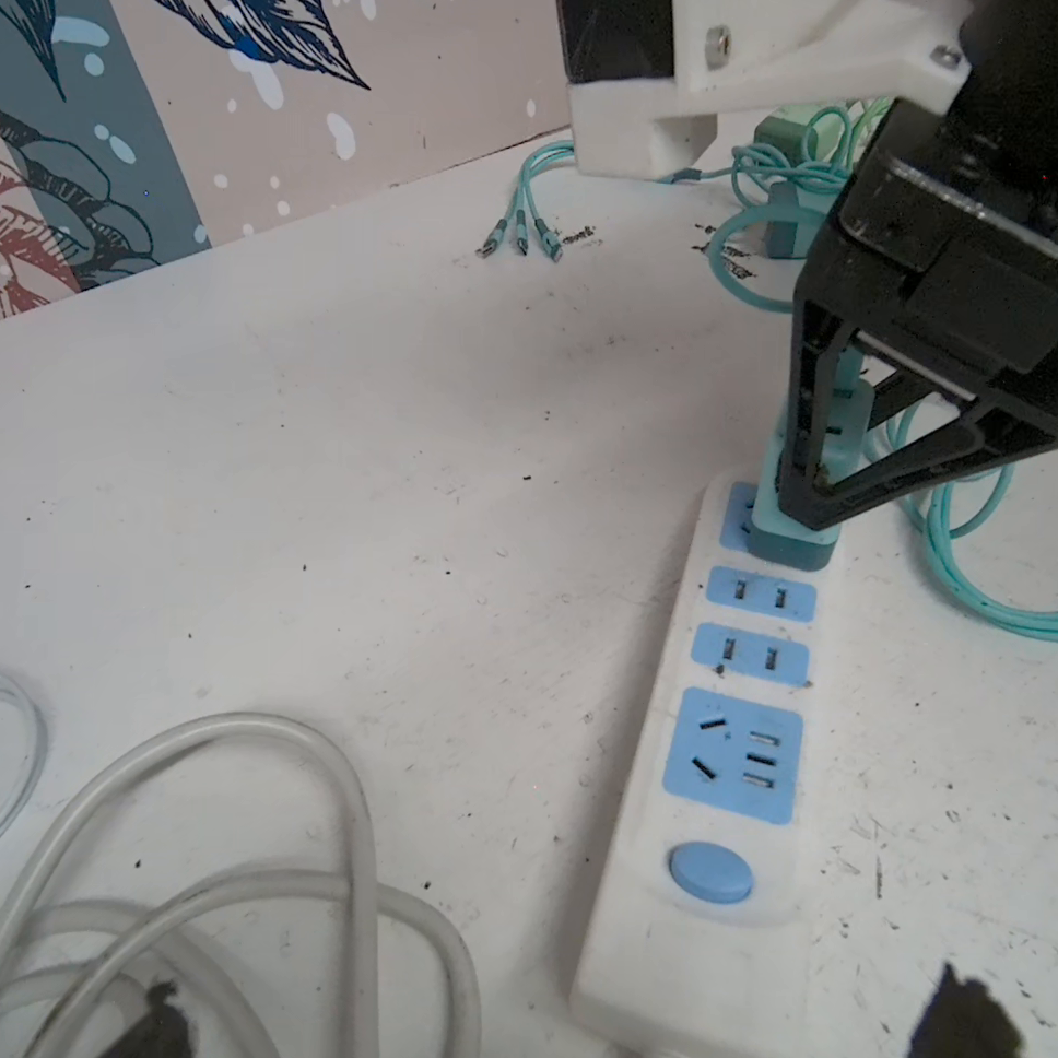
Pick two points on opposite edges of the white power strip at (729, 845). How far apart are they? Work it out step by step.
Actual span ≈ 14.1 cm
Edges: (675, 1056), (800, 571)
Span in the image = √((800 - 675)² + (1056 - 571)²) = 501 px
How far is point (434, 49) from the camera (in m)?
0.53
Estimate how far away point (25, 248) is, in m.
0.45
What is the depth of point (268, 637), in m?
0.27
